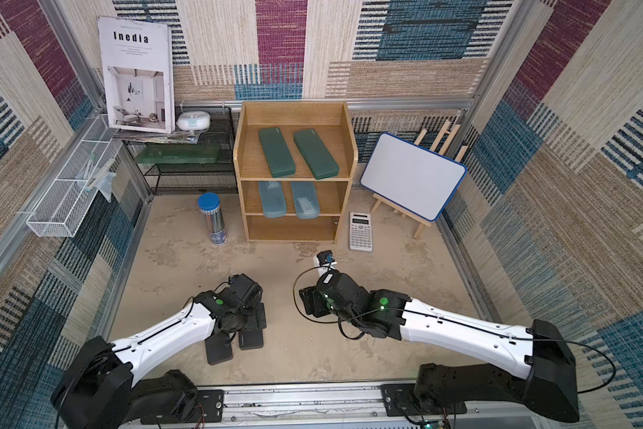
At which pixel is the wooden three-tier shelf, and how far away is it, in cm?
(296, 161), 85.5 cm
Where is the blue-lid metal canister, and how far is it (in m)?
(208, 203), 0.920 m
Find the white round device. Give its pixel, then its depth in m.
(192, 120), 0.890 m
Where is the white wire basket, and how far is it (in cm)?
(59, 210), 71.8 cm
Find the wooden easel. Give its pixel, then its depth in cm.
(459, 152), 91.0 cm
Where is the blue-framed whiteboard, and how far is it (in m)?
(425, 181), 0.944 m
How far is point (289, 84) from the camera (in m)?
0.93
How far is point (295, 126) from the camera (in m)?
0.95
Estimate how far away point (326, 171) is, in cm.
80.6
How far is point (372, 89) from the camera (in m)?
0.95
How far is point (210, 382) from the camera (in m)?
0.79
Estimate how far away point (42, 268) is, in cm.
71.5
